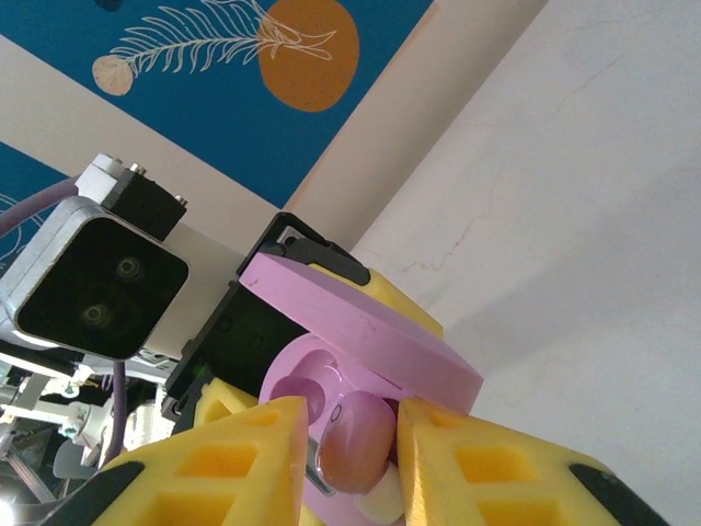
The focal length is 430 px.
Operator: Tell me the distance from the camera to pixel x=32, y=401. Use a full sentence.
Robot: Seen from the camera, pixel x=32, y=401 lies at a depth of 804mm.
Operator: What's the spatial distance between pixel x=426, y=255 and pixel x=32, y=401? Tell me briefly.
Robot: The distance of pixel x=426, y=255 from pixel x=32, y=401 is about 783mm.
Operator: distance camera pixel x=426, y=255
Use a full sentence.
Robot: As far as I can tell, pixel x=426, y=255 is 603mm from the camera.
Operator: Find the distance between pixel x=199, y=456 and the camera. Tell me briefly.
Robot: The distance between the lens and pixel x=199, y=456 is 69mm.
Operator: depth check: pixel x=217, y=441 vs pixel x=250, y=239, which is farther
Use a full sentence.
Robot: In this photo, of pixel x=217, y=441 and pixel x=250, y=239, the more distant one is pixel x=250, y=239.
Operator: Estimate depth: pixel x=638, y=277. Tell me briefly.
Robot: From the lens, pixel x=638, y=277 is about 379mm away.
